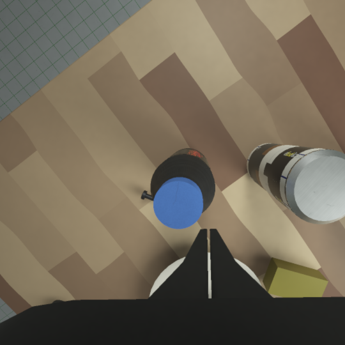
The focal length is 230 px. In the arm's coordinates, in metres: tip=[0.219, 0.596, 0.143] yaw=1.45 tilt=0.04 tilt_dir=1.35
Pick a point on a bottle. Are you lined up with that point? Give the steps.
Bottle: pixel (180, 192)
Spot straight below the gripper: (204, 201)
Gap right in the image ≈ -0.015 m
Gap up in the image ≈ 0.013 m
Image right, in the arm's axes = (cos(yaw), sin(yaw)) = (cos(1.45), sin(1.45)) = (0.121, 0.993)
Image up, in the arm's axes = (-sin(yaw), cos(yaw)) = (-0.993, 0.121)
Move = gap right * image right + gap up * image up = -0.015 * (0.121, 0.993) + 0.013 * (-0.993, 0.121) = (-0.015, -0.013) m
Target = tip + move = (0.219, 0.596) + (-0.015, -0.013) = (0.204, 0.583) m
Length of the move = sqrt((-0.015)^2 + (-0.013)^2) = 0.01985 m
Lined up (within 0.02 m)? 0.01985 < 0.02, so yes
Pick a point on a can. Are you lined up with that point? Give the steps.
Can: pixel (307, 180)
Spot straight below the gripper: (204, 201)
Gap right in the image ≈ 0.069 m
Gap up in the image ≈ 0.014 m
Image right, in the arm's axes = (cos(yaw), sin(yaw)) = (cos(1.45), sin(1.45)) = (0.121, 0.993)
Image up, in the arm's axes = (-sin(yaw), cos(yaw)) = (-0.993, 0.121)
Move = gap right * image right + gap up * image up = 0.069 * (0.121, 0.993) + 0.014 * (-0.993, 0.121) = (-0.006, 0.070) m
Target = tip + move = (0.219, 0.596) + (-0.006, 0.070) = (0.213, 0.666) m
Length of the move = sqrt((-0.006)^2 + 0.070^2) = 0.070 m
Lined up (within 0.02 m)? 0.070 >= 0.02, so no
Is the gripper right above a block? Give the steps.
Block: pixel (293, 280)
Spot straight below the gripper: (204, 201)
Gap right in the image ≈ 0.111 m
Gap up in the image ≈ -0.137 m
Image right, in the arm's axes = (cos(yaw), sin(yaw)) = (cos(1.45), sin(1.45)) = (0.121, 0.993)
Image up, in the arm's axes = (-sin(yaw), cos(yaw)) = (-0.993, 0.121)
Move = gap right * image right + gap up * image up = 0.111 * (0.121, 0.993) + (-0.137) * (-0.993, 0.121) = (0.149, 0.094) m
Target = tip + move = (0.219, 0.596) + (0.149, 0.094) = (0.368, 0.690) m
Length of the move = sqrt(0.149^2 + 0.094^2) = 0.176 m
Lined up (within 0.02 m)? 0.176 >= 0.02, so no
